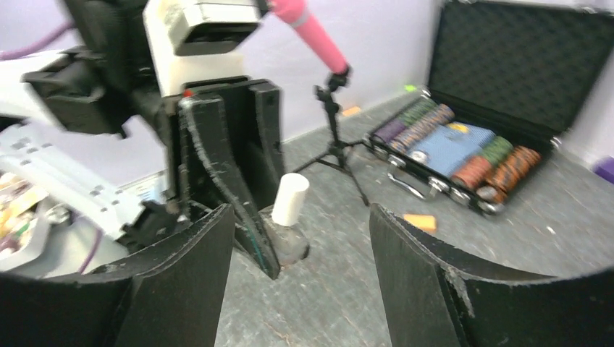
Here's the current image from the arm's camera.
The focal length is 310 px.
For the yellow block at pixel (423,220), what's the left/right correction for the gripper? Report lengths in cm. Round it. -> 20 cm right.
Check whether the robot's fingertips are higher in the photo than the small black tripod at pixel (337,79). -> Nope.
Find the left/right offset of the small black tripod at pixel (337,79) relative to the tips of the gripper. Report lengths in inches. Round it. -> 2 in right.
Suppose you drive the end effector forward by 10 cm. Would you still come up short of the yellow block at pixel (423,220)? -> Yep.
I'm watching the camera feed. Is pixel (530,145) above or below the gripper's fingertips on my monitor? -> Above.
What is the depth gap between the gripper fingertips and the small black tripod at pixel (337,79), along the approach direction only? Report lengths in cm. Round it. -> 38 cm.
